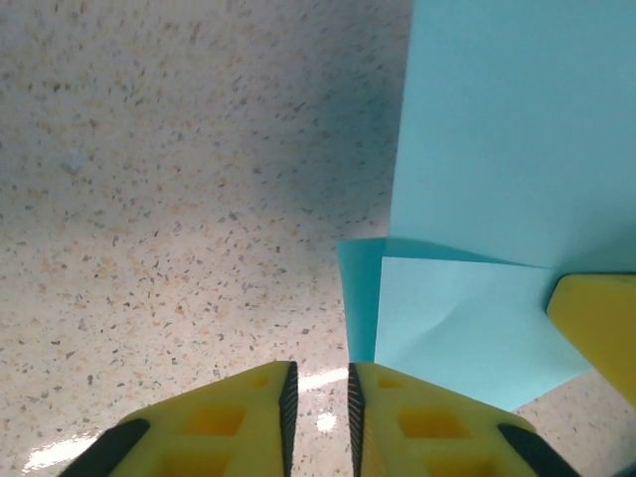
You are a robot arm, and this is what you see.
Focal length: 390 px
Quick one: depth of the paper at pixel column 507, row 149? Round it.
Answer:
0.12 metres
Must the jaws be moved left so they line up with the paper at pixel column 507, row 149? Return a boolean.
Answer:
false
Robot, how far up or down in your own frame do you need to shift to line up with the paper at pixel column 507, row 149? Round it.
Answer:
0.04 metres up
